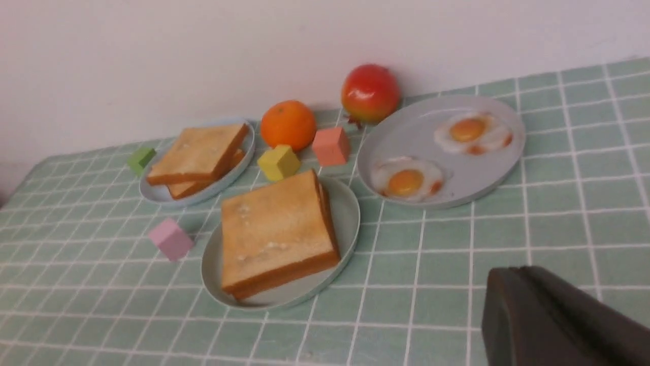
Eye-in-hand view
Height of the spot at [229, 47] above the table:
13.0 centimeters.
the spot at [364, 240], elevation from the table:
0.0 centimeters.
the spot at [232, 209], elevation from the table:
5.1 centimeters.
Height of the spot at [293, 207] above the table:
4.6 centimeters.
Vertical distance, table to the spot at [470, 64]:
3.0 centimeters.
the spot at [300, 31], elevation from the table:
12.6 centimeters.
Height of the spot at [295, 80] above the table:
5.9 centimeters.
